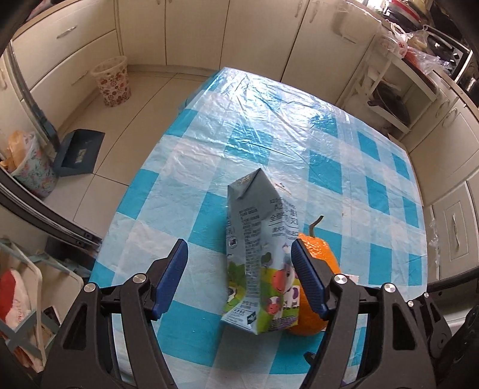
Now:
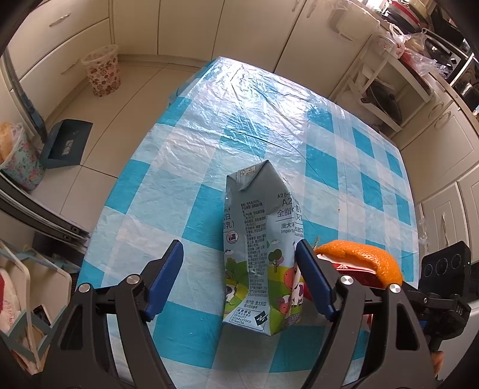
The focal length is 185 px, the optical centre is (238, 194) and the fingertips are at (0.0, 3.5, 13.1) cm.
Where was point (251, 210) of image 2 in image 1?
[248, 216]
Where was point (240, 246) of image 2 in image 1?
[239, 250]
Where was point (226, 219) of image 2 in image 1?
[227, 226]
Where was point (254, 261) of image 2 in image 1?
[251, 264]
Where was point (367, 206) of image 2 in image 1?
[372, 210]
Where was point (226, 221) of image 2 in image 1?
[228, 227]
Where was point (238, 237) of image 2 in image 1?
[238, 242]
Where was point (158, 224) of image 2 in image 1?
[165, 229]
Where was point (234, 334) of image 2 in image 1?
[234, 334]
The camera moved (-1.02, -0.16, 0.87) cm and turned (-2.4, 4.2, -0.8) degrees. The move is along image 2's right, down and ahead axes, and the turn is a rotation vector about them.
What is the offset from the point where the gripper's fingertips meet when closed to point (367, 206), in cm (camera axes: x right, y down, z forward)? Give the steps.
Match in image 1: (372, 210)
Lens distortion: too large to triangulate
Depth by eye ~ 22.1 cm
Right of the camera ~ 18.9 cm
Down from the camera ~ 1.8 cm
Offset = (right, down, depth) - fingertips = (18.9, 1.8, 22.1) - (0.0, 3.5, 13.1) = (18.9, -1.7, 9.0) cm
Would closing now pinch that exact spot? no
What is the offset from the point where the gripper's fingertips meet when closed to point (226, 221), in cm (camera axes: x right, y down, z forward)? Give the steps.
Match in image 1: (228, 227)
Lens distortion: small
Without the rotation = (228, 227) rotated by (2.4, -4.2, 0.8) degrees = (214, 219)
Shift in x = 214 - 226 = -12 px
Pixels from centre = 214 - 238 = -24 px
Depth = (focal length * move right - pixels from centre * move ahead) / shift = (185 * (-1.02) - (-24) * 0.87) / (-12) = (-188.7 - (-20.88)) / (-12) = -167.82 / (-12) = 14.0 cm
Right of the camera = (x - centre x) * depth / focal length = (226 - 238) * 14.0 / 185 = -0.9 cm
Down from the camera = (y - centre y) * depth / focal length = (221 - 194) * 14.0 / 185 = 2.0 cm
Offset = (right, down, depth) - fingertips = (-0.9, 2.0, 14.0) - (0.0, 3.5, 13.1) = (-0.9, -1.5, 0.9) cm
Would closing now pinch that exact spot? maybe
